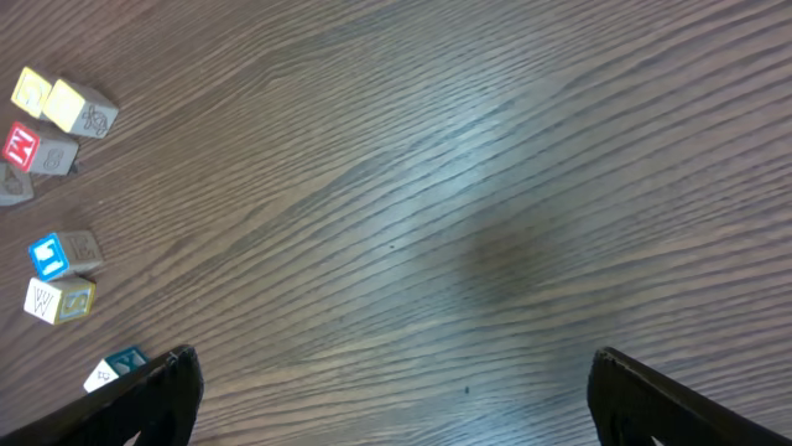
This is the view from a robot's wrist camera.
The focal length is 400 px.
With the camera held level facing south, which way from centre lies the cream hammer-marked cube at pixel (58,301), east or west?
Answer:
East.
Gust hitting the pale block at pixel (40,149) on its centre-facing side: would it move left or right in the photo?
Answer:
Left.
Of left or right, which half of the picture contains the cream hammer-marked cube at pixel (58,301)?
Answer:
Left.
